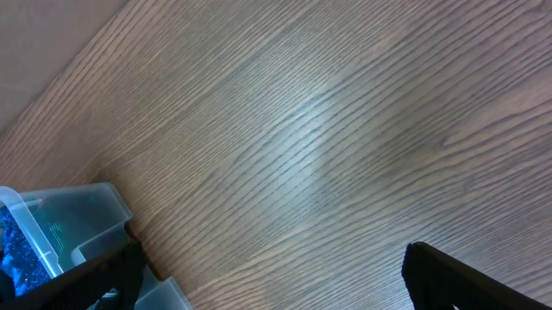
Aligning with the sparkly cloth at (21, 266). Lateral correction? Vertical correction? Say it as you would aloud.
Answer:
Twenty-eight centimetres to the left; seventeen centimetres down.
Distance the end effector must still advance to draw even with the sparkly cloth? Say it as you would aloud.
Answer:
Fifteen centimetres.
